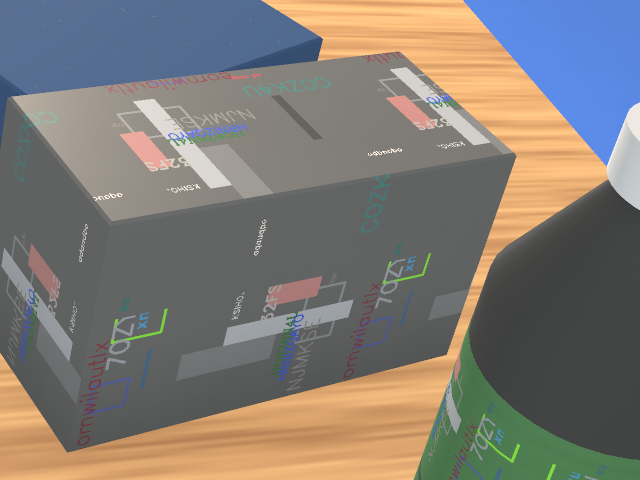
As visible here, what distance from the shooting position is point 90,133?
1.393 ft

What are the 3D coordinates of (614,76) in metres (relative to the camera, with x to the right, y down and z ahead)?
(0.442, -0.246, 2.409)

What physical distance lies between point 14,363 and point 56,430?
28 mm

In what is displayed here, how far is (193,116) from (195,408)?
3.26 inches

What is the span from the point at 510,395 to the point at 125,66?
217 millimetres

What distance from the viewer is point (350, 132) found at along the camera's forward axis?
0.456m

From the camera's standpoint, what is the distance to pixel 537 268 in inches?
13.59

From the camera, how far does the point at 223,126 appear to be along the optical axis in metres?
0.443

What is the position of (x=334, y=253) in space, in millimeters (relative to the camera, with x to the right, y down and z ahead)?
(4, 4, 449)

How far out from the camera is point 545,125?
0.655m

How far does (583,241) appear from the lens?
1.112 ft

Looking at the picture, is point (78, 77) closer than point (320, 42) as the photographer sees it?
Yes

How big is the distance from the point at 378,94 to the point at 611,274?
0.523ft

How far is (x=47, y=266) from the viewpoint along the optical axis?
427mm

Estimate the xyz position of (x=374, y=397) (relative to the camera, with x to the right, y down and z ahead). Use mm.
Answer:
(17, 48, 486)

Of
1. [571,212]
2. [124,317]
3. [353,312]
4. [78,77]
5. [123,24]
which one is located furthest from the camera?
[123,24]

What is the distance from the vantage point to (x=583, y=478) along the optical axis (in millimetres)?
346

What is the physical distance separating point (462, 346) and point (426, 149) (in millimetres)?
101

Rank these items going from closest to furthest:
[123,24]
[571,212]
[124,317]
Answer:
[571,212], [124,317], [123,24]

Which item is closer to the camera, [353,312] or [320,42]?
[353,312]

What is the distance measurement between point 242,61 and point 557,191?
146 millimetres

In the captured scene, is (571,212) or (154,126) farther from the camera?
(154,126)

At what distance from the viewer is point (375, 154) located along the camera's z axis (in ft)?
1.474
